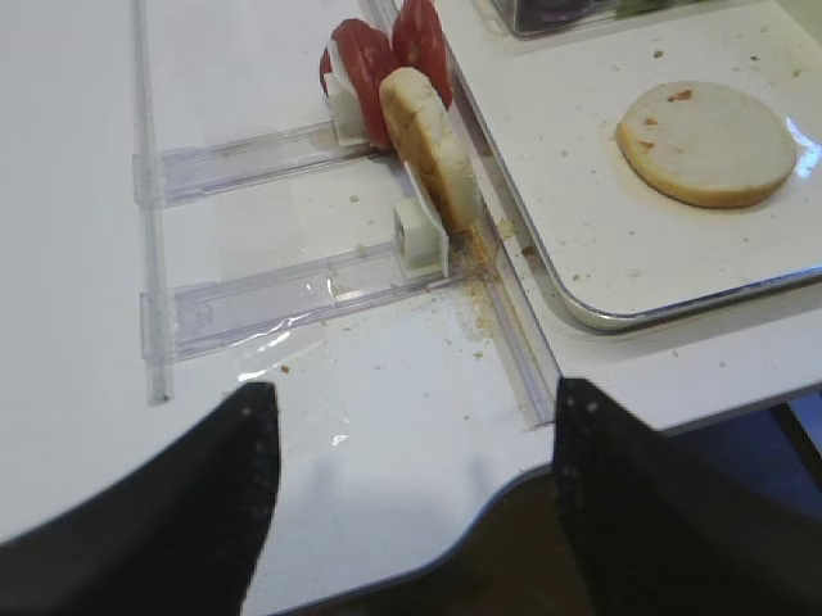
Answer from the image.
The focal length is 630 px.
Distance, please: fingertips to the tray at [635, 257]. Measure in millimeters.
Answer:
about 239 mm
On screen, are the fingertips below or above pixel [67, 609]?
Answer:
above
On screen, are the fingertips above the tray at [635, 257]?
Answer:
no
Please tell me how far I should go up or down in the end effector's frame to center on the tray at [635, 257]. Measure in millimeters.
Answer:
39 mm down
